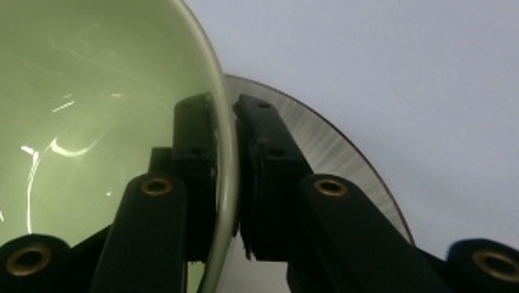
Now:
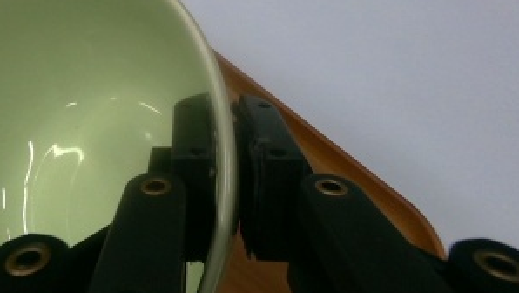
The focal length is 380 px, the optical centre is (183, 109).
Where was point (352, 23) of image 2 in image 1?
out of view
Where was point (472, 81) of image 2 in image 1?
out of view
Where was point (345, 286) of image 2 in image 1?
on the gripper
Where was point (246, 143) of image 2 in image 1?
on the gripper
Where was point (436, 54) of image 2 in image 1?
out of view
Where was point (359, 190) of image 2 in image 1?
on the gripper
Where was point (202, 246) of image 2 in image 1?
on the gripper
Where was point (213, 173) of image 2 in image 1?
on the gripper
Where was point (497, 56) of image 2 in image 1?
out of view
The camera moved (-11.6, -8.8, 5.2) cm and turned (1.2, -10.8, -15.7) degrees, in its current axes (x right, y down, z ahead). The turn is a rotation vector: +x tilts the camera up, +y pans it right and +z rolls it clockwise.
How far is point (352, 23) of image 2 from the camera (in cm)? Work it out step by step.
Match in image 1: out of view, so can't triangulate
Estimated depth ≈ 24.3 cm
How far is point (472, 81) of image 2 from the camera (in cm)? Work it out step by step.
Match in image 1: out of view, so can't triangulate
Estimated depth ≈ 21.7 cm
